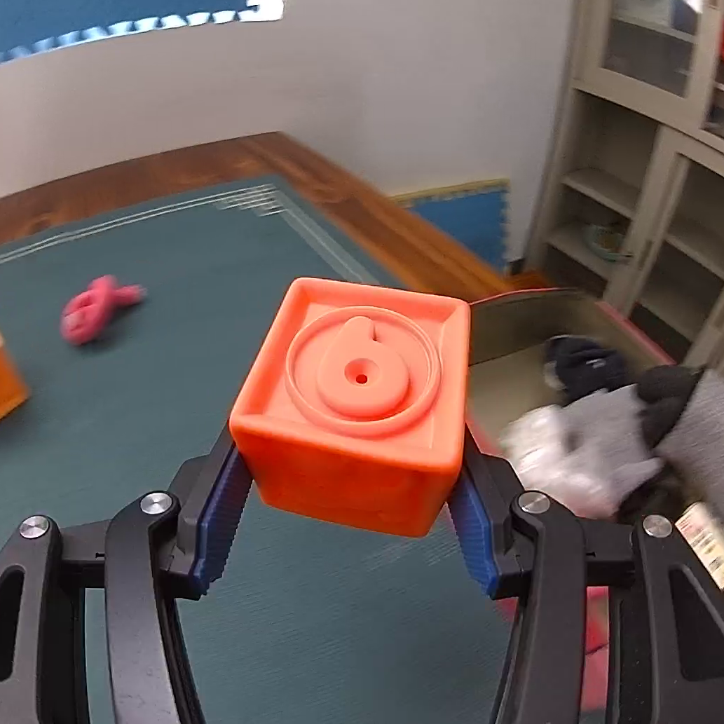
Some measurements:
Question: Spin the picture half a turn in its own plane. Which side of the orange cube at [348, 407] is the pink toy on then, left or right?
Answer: right

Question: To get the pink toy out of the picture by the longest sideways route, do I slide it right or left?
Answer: right

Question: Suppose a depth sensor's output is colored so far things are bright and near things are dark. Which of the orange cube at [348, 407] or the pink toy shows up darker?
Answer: the orange cube

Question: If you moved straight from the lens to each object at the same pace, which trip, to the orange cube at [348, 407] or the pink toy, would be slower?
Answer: the pink toy

